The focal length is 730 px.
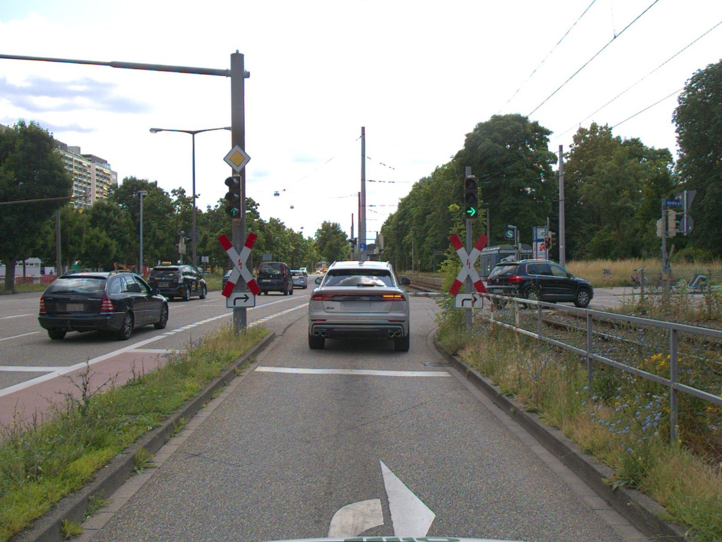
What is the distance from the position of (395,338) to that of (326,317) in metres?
1.34

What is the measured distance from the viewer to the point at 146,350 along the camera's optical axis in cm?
1396

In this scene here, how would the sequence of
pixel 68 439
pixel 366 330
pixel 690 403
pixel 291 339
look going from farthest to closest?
pixel 291 339 > pixel 366 330 > pixel 690 403 > pixel 68 439

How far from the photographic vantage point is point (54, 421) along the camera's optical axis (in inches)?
259

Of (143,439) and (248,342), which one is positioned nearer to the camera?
(143,439)

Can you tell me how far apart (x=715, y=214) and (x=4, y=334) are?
2345 inches

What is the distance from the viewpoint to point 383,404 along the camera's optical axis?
28.6 ft

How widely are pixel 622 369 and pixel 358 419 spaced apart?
9.00 ft

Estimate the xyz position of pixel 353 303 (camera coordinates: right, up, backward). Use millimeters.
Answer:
(-147, -567, -13463)

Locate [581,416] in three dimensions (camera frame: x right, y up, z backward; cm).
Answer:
(204, -128, -673)

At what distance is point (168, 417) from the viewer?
22.8ft

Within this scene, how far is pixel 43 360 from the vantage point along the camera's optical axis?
1246 cm

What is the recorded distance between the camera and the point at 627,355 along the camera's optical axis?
676 cm

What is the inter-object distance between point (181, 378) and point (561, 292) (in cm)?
1923

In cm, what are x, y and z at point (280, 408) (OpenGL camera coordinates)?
(-92, -149, -833)

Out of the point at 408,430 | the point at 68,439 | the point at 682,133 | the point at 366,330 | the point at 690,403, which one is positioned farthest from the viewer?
the point at 682,133

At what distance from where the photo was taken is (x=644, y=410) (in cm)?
600

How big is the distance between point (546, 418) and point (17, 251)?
52.6 metres

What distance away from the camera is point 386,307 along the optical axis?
13398 mm

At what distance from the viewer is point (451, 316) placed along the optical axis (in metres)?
17.2

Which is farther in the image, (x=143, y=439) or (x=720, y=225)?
(x=720, y=225)

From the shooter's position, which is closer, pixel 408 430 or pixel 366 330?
pixel 408 430

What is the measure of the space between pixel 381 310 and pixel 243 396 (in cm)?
487
